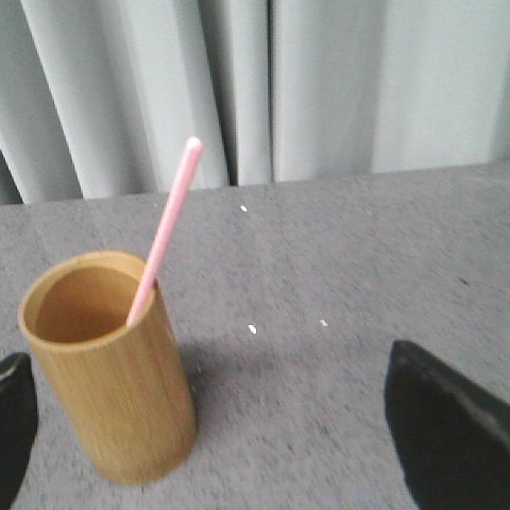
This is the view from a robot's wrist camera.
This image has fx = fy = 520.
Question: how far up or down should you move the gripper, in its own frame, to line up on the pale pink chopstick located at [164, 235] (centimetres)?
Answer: down: 2.1 centimetres

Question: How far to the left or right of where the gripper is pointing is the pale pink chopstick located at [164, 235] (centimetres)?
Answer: left: 2.7 centimetres

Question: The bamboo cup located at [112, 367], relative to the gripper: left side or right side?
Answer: left

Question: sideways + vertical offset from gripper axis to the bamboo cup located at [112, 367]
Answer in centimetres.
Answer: left: 5.4 centimetres, down: 8.6 centimetres

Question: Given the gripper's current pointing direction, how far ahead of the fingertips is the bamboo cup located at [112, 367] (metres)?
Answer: approx. 0.135 metres

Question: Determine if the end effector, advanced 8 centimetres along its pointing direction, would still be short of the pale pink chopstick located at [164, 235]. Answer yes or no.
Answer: yes

